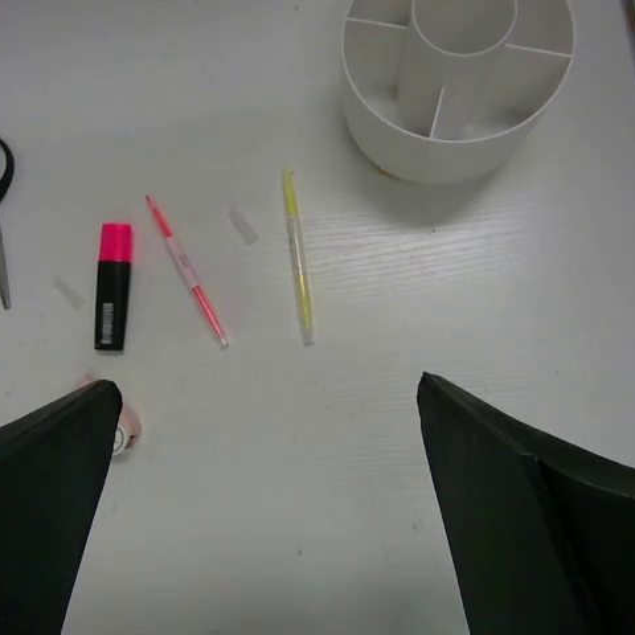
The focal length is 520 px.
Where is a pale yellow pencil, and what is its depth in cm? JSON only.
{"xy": [296, 258], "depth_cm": 42.3}
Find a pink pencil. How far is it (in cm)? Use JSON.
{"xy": [187, 273], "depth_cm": 42.7}
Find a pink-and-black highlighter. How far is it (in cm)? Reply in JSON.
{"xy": [111, 285], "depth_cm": 42.2}
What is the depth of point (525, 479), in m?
0.082
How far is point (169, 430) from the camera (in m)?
0.415
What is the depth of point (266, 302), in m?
0.423
